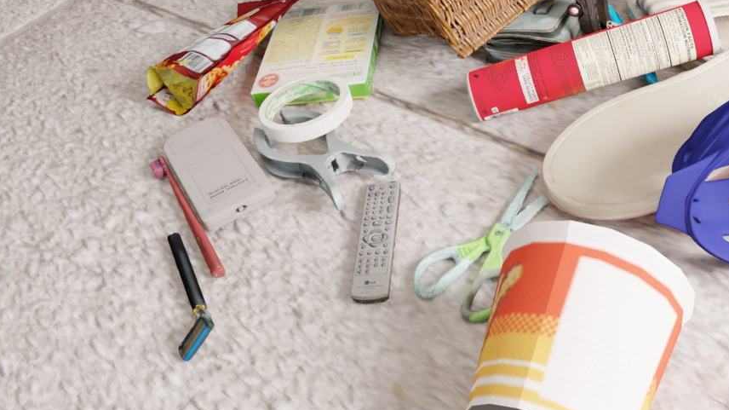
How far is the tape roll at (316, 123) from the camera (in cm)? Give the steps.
Opposite edges: (259, 121), (352, 98)
Physical size across the view ~ 9.6 cm
Size in the image = sqrt((352 - 259)**2 + (121 - 98)**2) = 96 px
Focal length ~ 780 px
Depth = focal length * physical size / size in the image = 780 * 9.6 / 96 = 78.0 cm
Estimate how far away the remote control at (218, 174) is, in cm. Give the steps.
Opposite edges: (192, 124), (243, 215)
Physical size across the view ~ 10.5 cm
Size in the image = sqrt((243 - 192)**2 + (215 - 124)**2) = 104 px
Depth = focal length * physical size / size in the image = 780 * 10.5 / 104 = 78.8 cm
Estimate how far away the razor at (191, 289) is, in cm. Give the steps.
Opposite edges: (176, 233), (189, 360)
Physical size across the view ~ 11.1 cm
Size in the image = sqrt((189 - 176)**2 + (360 - 233)**2) = 128 px
Depth = focal length * physical size / size in the image = 780 * 11.1 / 128 = 67.6 cm
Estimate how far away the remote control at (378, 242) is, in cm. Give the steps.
Opposite edges: (382, 182), (368, 304)
Physical size across the view ~ 10.5 cm
Size in the image = sqrt((382 - 368)**2 + (304 - 182)**2) = 123 px
Depth = focal length * physical size / size in the image = 780 * 10.5 / 123 = 66.6 cm
